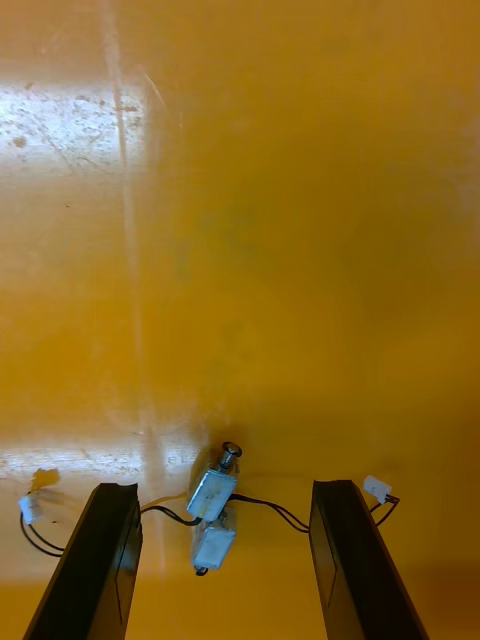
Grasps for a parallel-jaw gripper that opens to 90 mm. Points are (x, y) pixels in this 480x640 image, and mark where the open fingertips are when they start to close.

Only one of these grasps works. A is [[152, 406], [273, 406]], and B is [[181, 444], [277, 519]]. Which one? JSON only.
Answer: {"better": "B", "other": "misses"}

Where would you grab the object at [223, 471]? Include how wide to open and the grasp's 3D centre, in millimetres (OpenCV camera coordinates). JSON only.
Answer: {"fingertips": [[156, 511], [266, 512]], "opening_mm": 40, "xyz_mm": [-7, 73, 141]}

